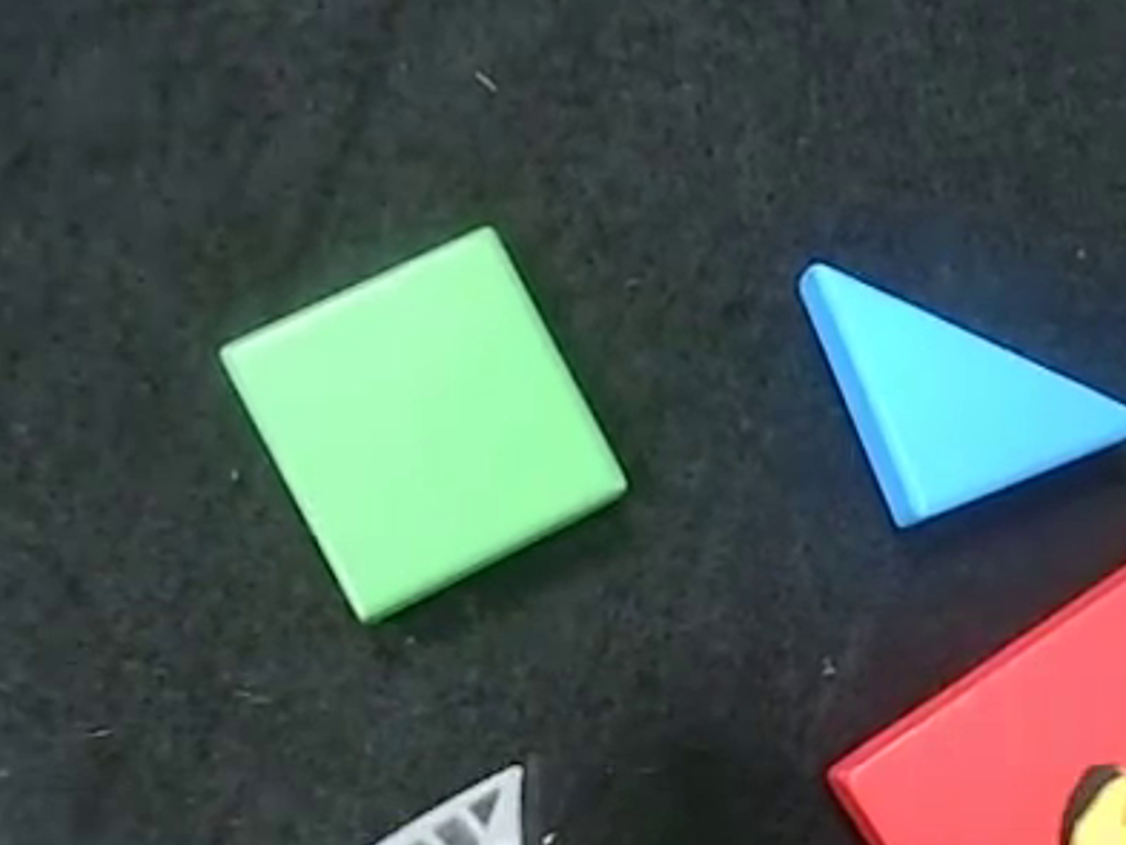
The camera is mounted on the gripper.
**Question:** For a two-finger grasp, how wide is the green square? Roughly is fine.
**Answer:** My estimate is 3cm.

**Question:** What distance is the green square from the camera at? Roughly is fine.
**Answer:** It's roughly 15cm from the lens.

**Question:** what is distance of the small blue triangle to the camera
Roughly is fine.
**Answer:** It's 16cm away.

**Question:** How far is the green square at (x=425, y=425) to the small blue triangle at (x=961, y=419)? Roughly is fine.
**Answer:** Around 7cm, point to point.

